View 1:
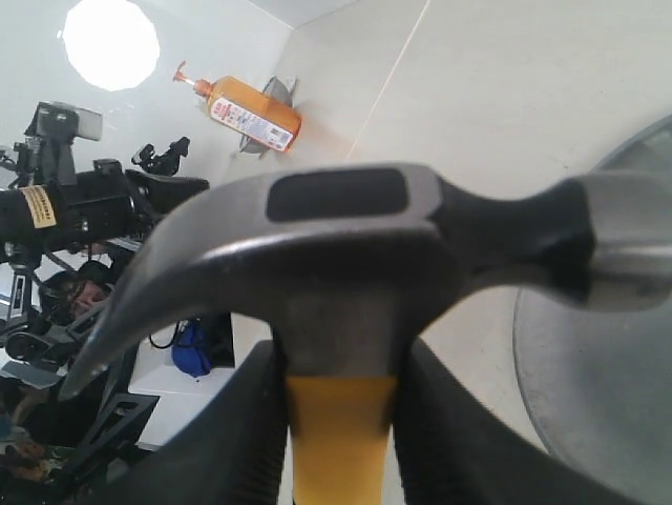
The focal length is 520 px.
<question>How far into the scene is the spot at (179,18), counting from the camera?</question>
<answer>About 171.5 cm</answer>
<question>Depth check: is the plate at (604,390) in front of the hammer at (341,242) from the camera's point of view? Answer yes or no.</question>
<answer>No</answer>
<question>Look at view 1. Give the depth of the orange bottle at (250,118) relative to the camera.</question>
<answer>About 110.8 cm</answer>
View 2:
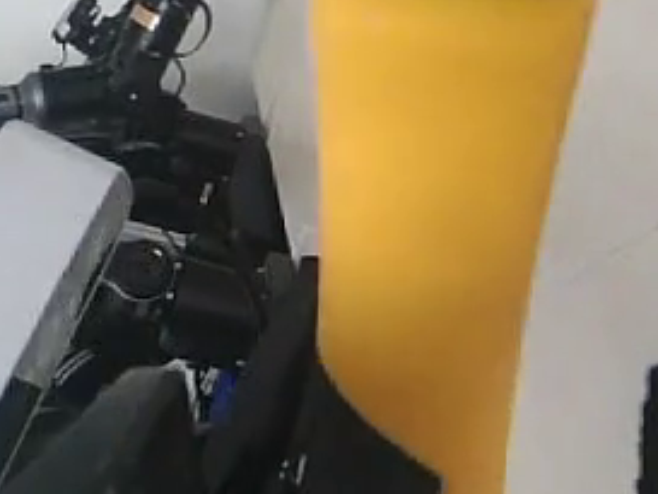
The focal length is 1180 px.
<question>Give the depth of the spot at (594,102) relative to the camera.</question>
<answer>About 56.7 cm</answer>
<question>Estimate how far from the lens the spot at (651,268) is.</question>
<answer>About 47.1 cm</answer>
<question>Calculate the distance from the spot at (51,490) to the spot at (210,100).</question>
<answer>About 187.9 cm</answer>
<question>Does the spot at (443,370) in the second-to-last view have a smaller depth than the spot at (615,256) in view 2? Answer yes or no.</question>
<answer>Yes</answer>
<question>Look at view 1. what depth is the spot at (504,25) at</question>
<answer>About 51.8 cm</answer>
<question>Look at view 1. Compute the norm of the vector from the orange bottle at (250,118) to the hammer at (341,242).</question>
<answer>About 108.2 cm</answer>
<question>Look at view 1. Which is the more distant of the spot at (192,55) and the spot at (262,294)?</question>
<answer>The spot at (192,55)</answer>
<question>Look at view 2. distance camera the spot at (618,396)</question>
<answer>About 47.2 cm</answer>
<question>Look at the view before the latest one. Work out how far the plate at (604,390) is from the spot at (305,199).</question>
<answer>About 24.2 cm</answer>
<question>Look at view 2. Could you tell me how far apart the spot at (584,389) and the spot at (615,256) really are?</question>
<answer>About 5.7 cm</answer>
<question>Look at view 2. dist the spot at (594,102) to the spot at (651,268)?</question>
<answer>About 12.4 cm</answer>
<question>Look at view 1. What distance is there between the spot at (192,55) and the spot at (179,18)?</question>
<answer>About 12.1 cm</answer>
